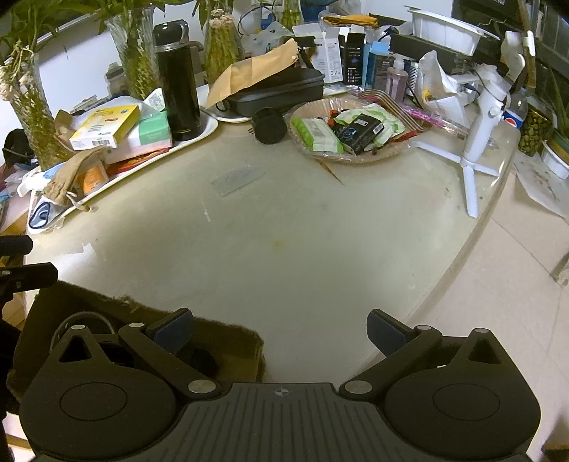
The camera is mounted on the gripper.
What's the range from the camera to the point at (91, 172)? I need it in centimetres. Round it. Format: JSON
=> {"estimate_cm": 34}
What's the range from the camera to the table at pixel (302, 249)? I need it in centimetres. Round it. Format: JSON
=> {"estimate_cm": 31}
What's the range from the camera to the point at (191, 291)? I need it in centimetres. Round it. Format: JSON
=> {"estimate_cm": 28}
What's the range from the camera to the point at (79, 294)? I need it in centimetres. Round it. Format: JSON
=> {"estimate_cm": 20}
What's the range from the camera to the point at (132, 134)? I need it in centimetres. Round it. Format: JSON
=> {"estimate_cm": 39}
